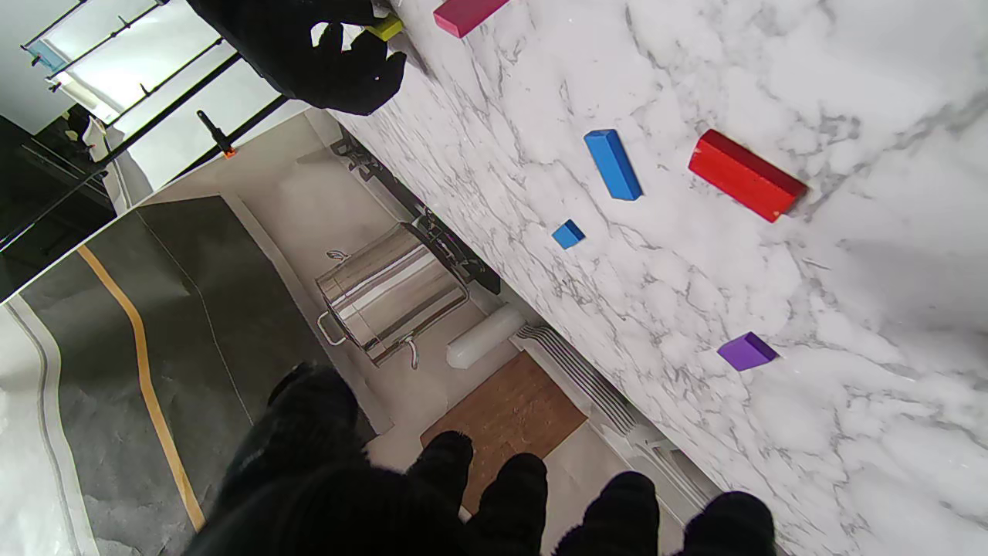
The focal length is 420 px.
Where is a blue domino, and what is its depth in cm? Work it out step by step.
Pixel: (614, 164)
Opposite edges: (597, 130), (630, 200)
Apparent span = sqrt((630 - 597)^2 + (200 - 130)^2) = 77 px
True span: about 4.5 cm
Distance from the camera = focal length * true span / apparent span = 420 * 4.5 / 77 = 24.5 cm
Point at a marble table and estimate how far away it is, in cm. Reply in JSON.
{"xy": [849, 93], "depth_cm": 12.4}
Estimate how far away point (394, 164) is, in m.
0.83
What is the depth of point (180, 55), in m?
3.63
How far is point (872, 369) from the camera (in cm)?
19.6
